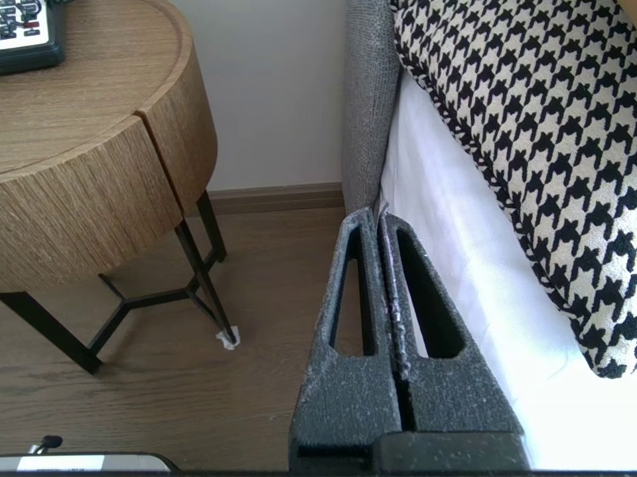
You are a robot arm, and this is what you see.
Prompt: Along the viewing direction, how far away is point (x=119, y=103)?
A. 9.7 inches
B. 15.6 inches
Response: B

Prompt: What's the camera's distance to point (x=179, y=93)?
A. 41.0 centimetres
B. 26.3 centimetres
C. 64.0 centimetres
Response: A

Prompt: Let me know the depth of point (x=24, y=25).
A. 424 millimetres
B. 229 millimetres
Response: A

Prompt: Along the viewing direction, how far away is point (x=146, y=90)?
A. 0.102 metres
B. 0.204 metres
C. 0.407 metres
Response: C

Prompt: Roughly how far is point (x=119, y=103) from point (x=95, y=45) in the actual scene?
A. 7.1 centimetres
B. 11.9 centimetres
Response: B

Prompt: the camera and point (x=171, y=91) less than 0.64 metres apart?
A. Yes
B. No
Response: A

